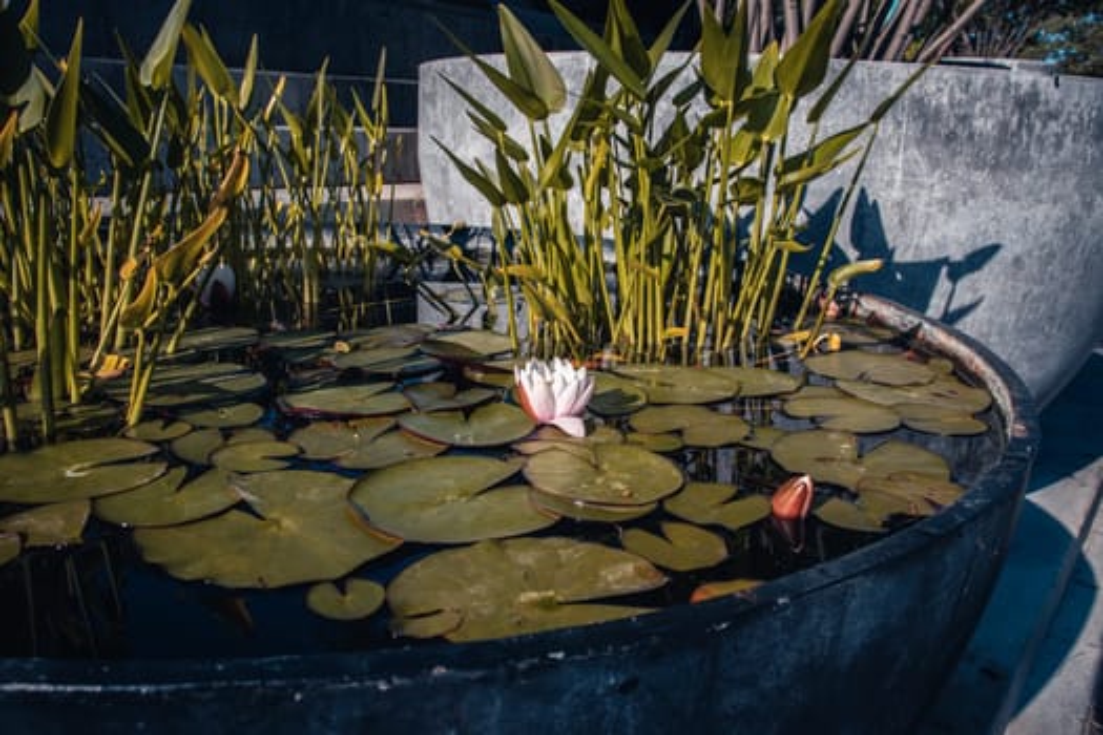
> how long the green lily pad seen at column 515, row 589 is?
23.6 centimetres
> Would the pink water lily flower seen at column 555, row 393 make it through a 18 centimetres-wide passage?
yes
> Quick one: the pink water lily flower seen at column 555, row 393 or the green lily pad seen at column 515, row 589, which is farther out from the camera?
the pink water lily flower
